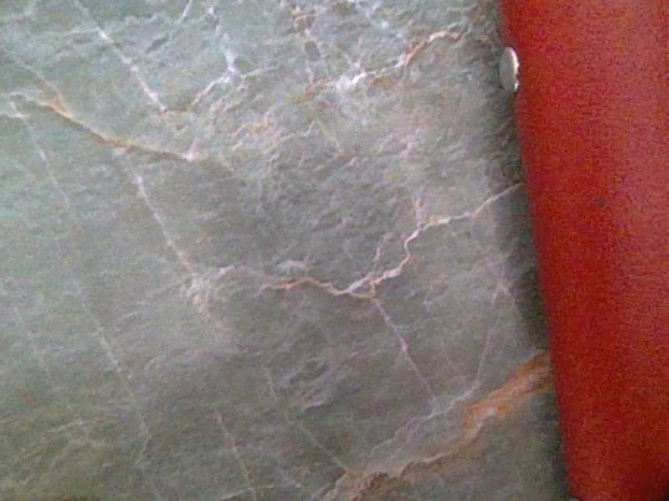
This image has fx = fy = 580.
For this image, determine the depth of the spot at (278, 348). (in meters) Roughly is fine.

0.09 m

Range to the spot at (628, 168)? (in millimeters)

77 mm

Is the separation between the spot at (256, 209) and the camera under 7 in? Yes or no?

Yes

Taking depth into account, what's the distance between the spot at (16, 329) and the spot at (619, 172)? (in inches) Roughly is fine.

4 in

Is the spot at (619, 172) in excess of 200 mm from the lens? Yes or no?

No

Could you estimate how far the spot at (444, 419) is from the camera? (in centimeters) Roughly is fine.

10 cm

